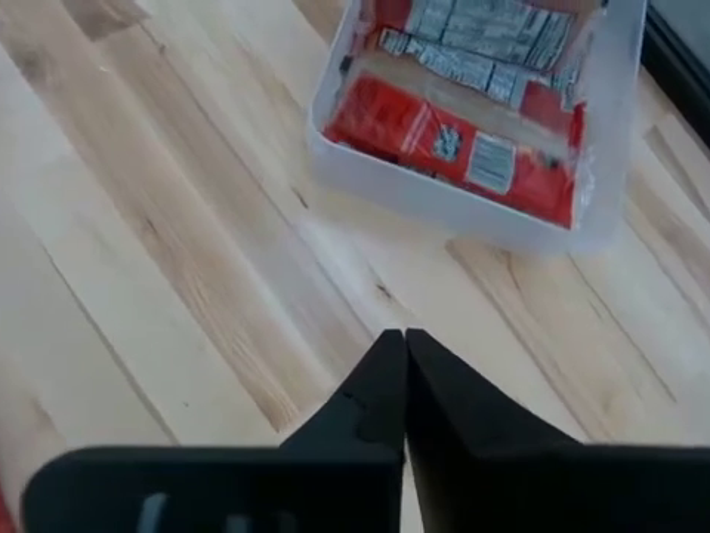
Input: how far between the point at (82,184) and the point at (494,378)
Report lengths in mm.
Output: About 271 mm apart.
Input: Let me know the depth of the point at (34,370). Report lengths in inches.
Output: The depth is 9.6 in.
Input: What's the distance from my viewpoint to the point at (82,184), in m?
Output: About 0.275 m from the camera.
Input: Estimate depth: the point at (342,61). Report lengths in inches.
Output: About 12.5 in.
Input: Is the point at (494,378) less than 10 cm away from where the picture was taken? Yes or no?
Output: No
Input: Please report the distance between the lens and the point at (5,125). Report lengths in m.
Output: Estimated at 0.274 m.
